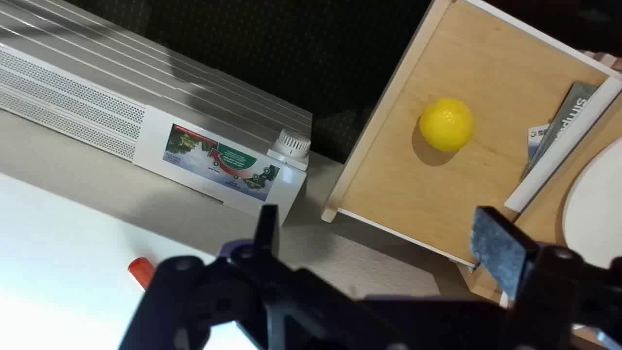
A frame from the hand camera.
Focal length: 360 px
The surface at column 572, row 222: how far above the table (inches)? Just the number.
0.6
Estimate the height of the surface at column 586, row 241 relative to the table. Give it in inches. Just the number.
0.7
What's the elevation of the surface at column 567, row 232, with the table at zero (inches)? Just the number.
0.7
